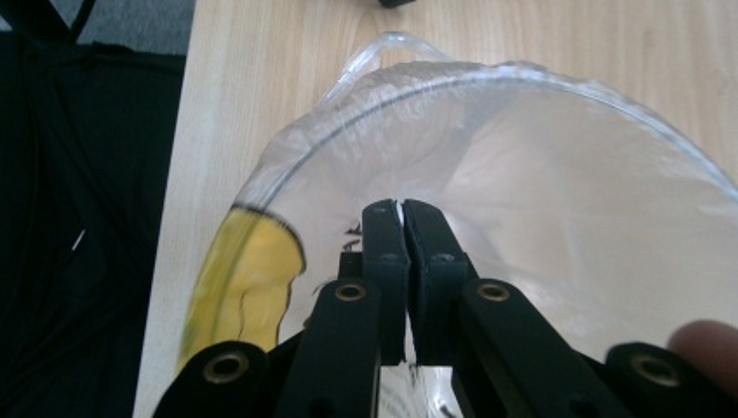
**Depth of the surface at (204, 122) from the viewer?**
26.6 cm

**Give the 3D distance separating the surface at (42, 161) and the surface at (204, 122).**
18.1 cm

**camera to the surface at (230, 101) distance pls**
26.9 cm

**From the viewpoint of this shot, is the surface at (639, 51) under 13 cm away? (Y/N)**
N

